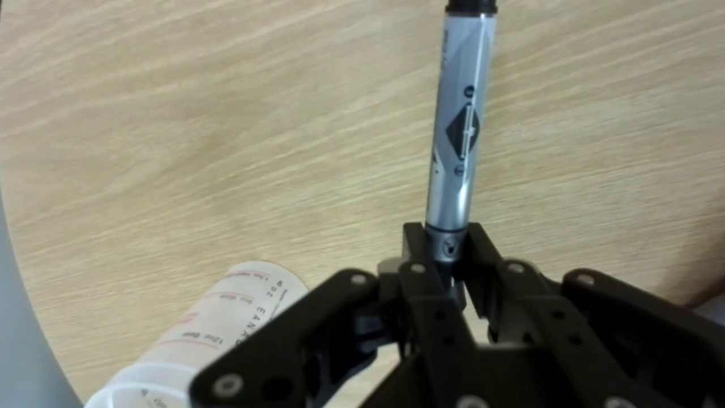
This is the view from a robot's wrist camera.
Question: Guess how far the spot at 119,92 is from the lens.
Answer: approximately 24 centimetres

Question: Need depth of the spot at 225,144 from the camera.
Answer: approximately 24 centimetres

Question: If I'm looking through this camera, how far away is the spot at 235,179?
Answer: approximately 25 centimetres

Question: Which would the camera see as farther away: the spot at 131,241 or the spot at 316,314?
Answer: the spot at 131,241

